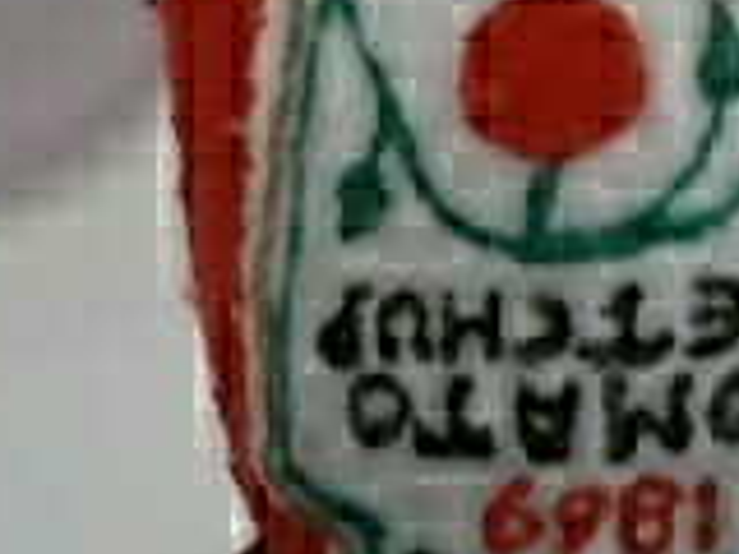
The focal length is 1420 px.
How far off is the surface at (113, 408) from whoever took this picture?
A) 169 mm B) 267 mm C) 423 mm
C
From where this photo was taken, how far away is the surface at (117, 514)?
A) 293 mm B) 205 mm C) 598 mm D) 419 mm
D
I'd like the distance from the camera to the surface at (159, 279).
A) 899 mm B) 431 mm
B
At what distance from the camera does the surface at (94, 228) appear?
A) 216 mm B) 432 mm
B
